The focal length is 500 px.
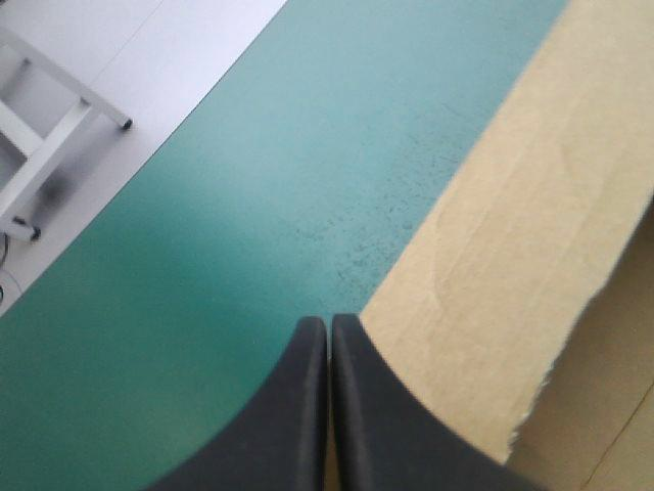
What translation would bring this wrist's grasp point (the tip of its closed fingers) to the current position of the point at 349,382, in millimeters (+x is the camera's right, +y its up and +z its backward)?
(3, 4, 33)

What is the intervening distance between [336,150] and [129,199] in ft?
0.904

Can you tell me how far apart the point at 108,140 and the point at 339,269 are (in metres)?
1.740

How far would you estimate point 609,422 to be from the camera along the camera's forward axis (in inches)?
13.98

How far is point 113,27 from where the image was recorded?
6.722 ft

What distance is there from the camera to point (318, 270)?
486mm

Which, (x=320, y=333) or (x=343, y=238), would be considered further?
(x=343, y=238)

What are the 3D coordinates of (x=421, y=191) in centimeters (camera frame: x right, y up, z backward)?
(9.3, 2.7, -47.6)

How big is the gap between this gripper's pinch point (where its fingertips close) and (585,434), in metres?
0.322

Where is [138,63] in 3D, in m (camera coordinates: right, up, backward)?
(-0.686, 0.584, -1.897)

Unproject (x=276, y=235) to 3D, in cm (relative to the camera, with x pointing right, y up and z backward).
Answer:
(-4.8, -1.6, -52.1)

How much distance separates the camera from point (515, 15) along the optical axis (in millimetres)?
510

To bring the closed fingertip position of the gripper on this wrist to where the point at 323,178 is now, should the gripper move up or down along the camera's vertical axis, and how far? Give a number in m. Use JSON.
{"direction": "up", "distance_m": 0.075}

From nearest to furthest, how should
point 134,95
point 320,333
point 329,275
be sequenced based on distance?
point 320,333, point 329,275, point 134,95

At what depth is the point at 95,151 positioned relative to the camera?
6.457 ft

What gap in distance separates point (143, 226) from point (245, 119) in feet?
0.577

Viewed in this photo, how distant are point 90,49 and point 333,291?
78.50 inches

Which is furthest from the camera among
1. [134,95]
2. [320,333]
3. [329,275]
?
[134,95]

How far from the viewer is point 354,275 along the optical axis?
470 millimetres

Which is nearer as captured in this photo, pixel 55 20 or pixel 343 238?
pixel 343 238

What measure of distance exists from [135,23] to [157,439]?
189.8 centimetres

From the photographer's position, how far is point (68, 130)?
173.9 centimetres

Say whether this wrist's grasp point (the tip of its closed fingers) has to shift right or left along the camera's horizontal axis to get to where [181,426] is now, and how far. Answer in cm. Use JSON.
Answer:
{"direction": "left", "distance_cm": 13.5}

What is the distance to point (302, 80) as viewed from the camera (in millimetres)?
592

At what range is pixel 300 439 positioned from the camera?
7.0 centimetres

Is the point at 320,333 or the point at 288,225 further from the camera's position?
the point at 288,225
